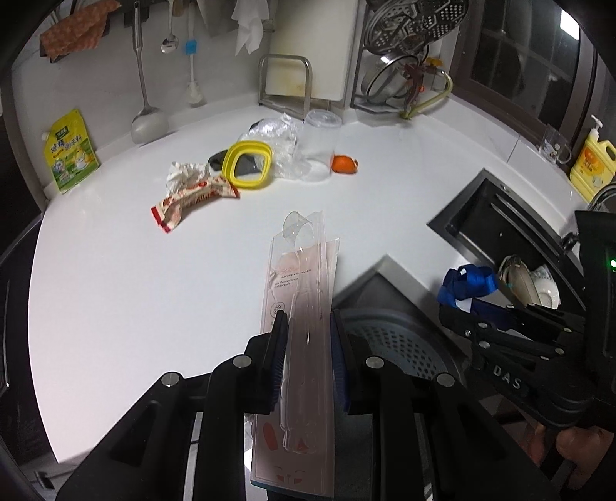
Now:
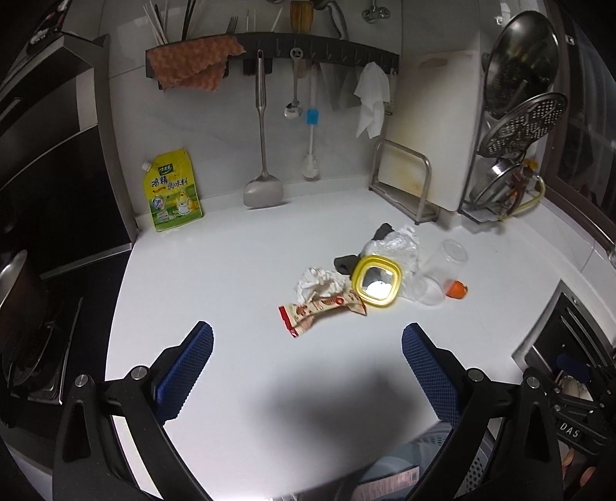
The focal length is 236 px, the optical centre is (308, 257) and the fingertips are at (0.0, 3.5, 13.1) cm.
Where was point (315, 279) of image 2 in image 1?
[178, 170]
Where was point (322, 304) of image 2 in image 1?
[185, 191]
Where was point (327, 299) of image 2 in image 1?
[192, 186]
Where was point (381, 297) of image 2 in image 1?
[254, 180]
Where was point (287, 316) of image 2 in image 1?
[158, 214]
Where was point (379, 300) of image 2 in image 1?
[252, 183]
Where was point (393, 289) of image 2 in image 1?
[265, 169]
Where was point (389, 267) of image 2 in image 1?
[261, 150]
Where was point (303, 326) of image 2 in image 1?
[174, 220]
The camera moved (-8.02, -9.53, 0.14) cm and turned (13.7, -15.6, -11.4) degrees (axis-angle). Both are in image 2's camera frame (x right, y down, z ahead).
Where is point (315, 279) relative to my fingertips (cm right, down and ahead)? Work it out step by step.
Same point in image 1: (178, 170)
Lens distortion: too large to triangulate
Estimated depth ≈ 30.7 cm
Right of the camera = (x - centre x) * depth / focal length = (315 - 308) * 30.7 / 236 = 0.9 cm
Down from the camera = (y - centre y) * depth / focal length = (279 - 257) * 30.7 / 236 = 2.9 cm
From the fingertips = (right, down, depth) - fingertips = (0.9, 2.9, 30.7) - (0.0, 3.5, 13.1) = (0.9, -0.6, 17.6) cm
Would closing now pinch that exact spot? no
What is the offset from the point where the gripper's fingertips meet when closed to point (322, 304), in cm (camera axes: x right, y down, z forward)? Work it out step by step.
Same point in image 1: (185, 191)
Lens distortion: too large to triangulate
Estimated depth ≈ 29.5 cm
Right of the camera = (x - centre x) * depth / focal length = (322 - 308) * 29.5 / 236 = 1.8 cm
Down from the camera = (y - centre y) * depth / focal length = (304 - 257) * 29.5 / 236 = 5.9 cm
From the fingertips = (right, down, depth) - fingertips = (1.8, 5.9, 29.5) - (0.0, 3.5, 13.1) = (1.8, 2.4, 16.4) cm
Would closing now pinch that exact spot? no
